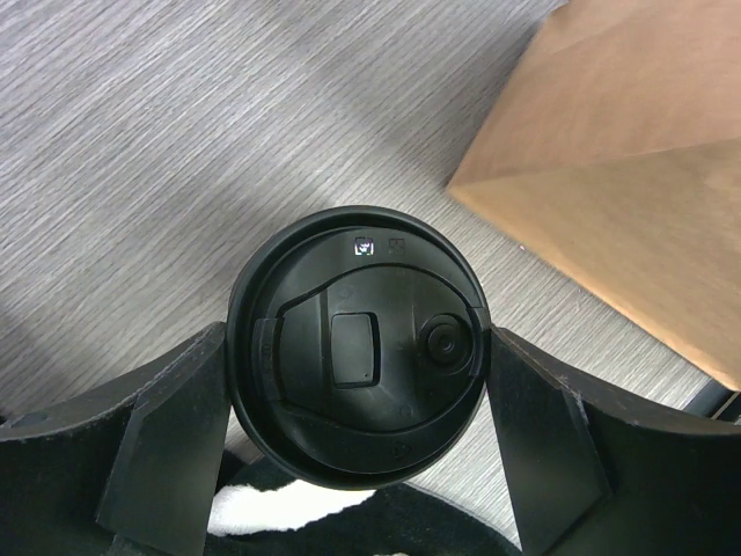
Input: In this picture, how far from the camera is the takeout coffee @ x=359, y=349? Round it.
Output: 5 in.
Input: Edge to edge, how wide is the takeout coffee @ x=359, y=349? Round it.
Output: 3 in.
